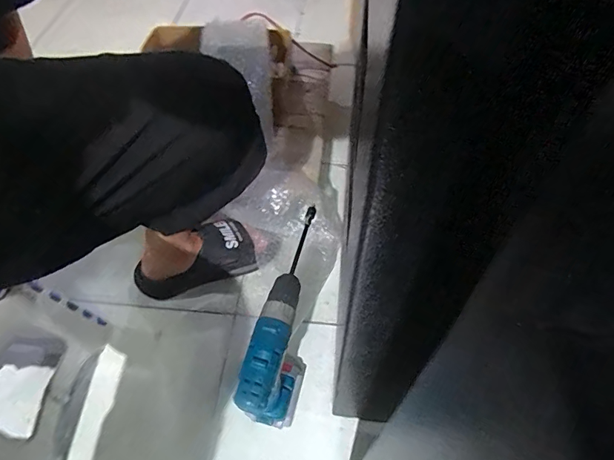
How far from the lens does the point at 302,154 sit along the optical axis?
2.897 feet

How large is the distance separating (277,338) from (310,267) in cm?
26.2

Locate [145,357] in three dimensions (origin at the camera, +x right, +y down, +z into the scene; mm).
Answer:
(-283, 224, 758)

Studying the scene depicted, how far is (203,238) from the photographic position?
31.04 inches

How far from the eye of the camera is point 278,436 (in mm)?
680

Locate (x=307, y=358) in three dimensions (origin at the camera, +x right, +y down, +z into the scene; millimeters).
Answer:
(1, 224, 752)

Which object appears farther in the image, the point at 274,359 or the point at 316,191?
the point at 316,191

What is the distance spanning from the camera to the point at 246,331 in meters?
0.77

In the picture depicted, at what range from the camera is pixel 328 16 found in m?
1.50

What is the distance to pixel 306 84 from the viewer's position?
3.313 feet

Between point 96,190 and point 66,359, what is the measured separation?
0.40 metres

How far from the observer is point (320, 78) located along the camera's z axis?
1.08m

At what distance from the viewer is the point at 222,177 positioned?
497 millimetres

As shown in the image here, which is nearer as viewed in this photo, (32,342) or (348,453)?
(348,453)

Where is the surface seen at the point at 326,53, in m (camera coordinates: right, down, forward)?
(0.049, -0.443, 1.087)

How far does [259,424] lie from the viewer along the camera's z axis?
2.267 feet

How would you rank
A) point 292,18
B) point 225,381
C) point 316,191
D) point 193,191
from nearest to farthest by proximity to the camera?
point 193,191 < point 225,381 < point 316,191 < point 292,18

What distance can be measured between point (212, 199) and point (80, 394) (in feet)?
1.45

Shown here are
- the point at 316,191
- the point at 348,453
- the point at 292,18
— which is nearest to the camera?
the point at 348,453

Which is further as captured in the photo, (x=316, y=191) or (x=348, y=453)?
(x=316, y=191)

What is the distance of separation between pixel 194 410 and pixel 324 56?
2.835ft

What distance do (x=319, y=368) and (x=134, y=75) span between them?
54.3 cm

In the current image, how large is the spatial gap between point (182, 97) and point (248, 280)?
1.546ft
